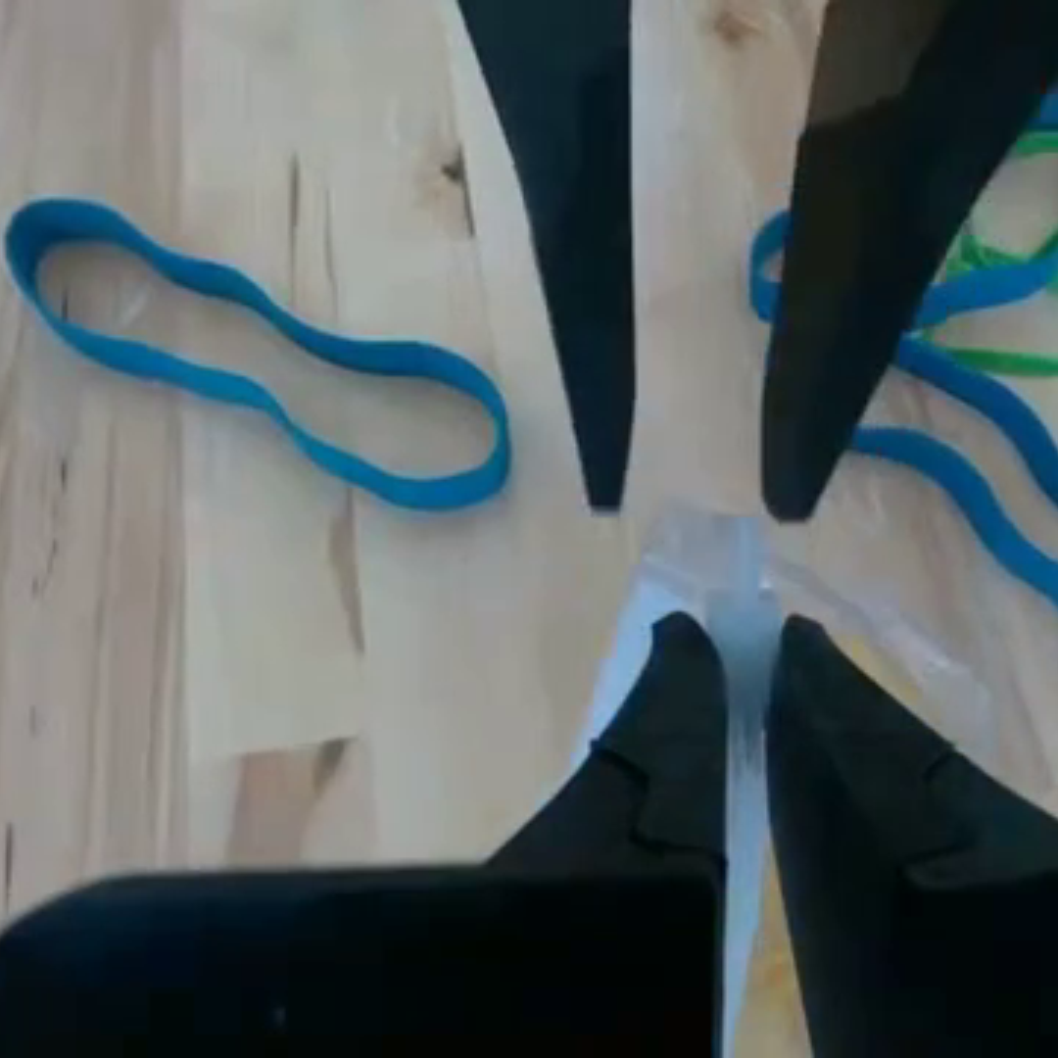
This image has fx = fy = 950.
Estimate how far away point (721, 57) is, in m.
0.335
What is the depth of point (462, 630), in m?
0.247
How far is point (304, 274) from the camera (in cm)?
28.6
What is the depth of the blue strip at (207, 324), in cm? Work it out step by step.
Real span ≈ 16.2 cm
Edge pixels: (7, 229), (508, 469)
Span in the image = √((508 − 7)² + (469 − 229)²) = 556 px
Distance = focal length × real span ÷ span in the image = 950 × 16.2 ÷ 556 = 27.7 cm
